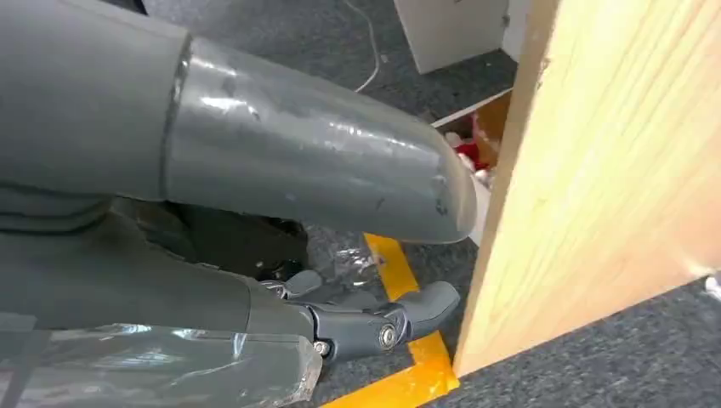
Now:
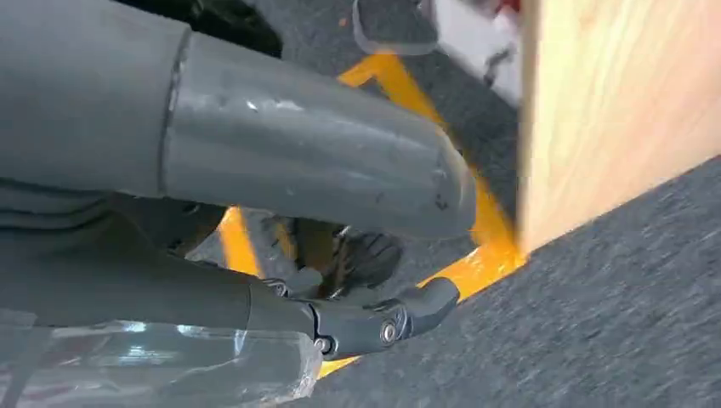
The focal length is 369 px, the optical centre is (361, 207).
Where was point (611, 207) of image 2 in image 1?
[539, 341]
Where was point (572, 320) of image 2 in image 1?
out of view
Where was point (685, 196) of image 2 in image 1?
[600, 341]
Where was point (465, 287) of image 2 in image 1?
[397, 404]
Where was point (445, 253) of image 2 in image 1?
[383, 364]
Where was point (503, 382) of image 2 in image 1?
out of view
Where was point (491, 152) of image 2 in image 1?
[438, 269]
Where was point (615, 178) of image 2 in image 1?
[546, 317]
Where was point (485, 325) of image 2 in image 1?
out of view
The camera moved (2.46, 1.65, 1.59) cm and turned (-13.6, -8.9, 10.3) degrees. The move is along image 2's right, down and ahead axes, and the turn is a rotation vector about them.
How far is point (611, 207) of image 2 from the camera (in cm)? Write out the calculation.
In image 1: (539, 341)
Lens distortion: small
Without the rotation = (539, 341) rotated by (13.6, 8.9, -10.3) degrees = (620, 216)
Shift in x = 620 - 611 = 9 px, too small to triangulate
Depth by eye: about 56.1 cm
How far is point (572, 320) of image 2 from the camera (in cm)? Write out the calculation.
In image 1: out of view, so can't triangulate
Depth by eye: about 54.3 cm
